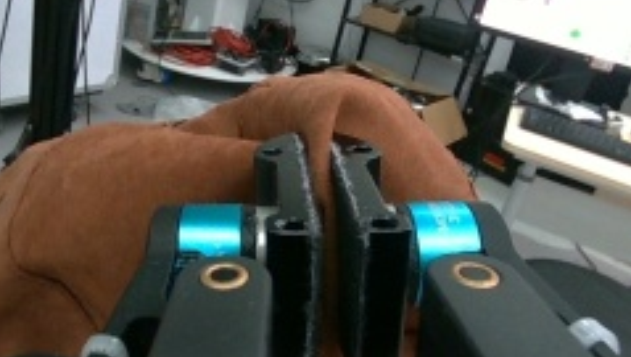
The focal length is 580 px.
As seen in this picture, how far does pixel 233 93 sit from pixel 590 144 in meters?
1.914

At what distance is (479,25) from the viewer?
1570mm

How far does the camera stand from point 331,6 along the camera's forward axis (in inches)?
129.49

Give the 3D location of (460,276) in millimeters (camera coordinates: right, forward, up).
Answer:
(17, 72, -12)

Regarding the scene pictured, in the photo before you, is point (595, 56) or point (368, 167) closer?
point (368, 167)

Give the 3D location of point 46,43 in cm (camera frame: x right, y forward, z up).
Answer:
(-62.2, 125.3, 31.1)

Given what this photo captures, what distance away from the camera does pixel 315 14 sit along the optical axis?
3353 millimetres

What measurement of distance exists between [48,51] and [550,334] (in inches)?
54.82

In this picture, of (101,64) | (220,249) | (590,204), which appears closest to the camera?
(220,249)

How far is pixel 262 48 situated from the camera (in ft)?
10.217

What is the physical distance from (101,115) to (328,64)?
4.463 ft

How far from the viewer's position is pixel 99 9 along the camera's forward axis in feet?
7.113

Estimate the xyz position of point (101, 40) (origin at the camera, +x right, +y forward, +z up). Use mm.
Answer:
(-878, 2252, 563)

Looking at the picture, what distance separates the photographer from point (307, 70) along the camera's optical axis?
3.226 metres

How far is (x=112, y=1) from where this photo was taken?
2.203 metres

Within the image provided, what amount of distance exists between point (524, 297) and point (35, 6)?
1393mm

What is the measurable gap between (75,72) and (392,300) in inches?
54.24

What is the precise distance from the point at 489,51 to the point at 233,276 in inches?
120.37

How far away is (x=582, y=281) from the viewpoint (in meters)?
1.122

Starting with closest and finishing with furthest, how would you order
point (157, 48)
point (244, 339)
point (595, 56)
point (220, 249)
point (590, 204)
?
point (244, 339) < point (220, 249) < point (595, 56) < point (590, 204) < point (157, 48)

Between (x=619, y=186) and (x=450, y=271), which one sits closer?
(x=450, y=271)

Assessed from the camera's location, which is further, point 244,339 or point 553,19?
point 553,19

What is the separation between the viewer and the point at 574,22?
1475 mm
